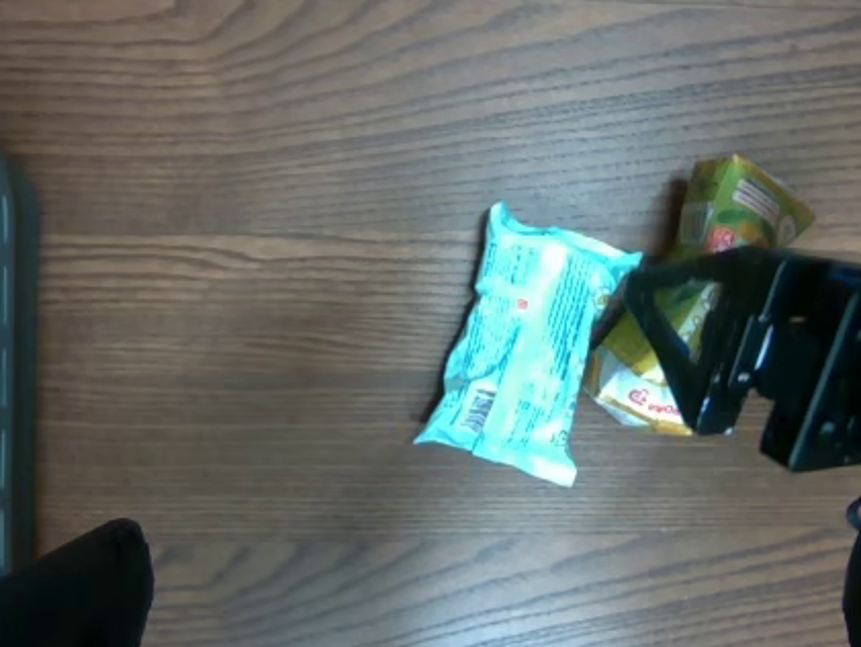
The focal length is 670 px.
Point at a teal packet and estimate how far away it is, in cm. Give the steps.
Location: (551, 277)
Edges: (494, 460), (568, 232)
Size in pixels = sqrt((568 - 494)^2 + (460 - 232)^2) = 240 px
True size ≈ 12.0 cm
Distance from the camera = focal length * true size / size in pixels = 670 * 12.0 / 240 = 33.5 cm
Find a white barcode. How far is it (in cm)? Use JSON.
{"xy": [481, 402], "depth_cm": 32.9}
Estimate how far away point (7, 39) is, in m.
0.330
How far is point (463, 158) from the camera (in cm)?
34.8
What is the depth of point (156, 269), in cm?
34.1
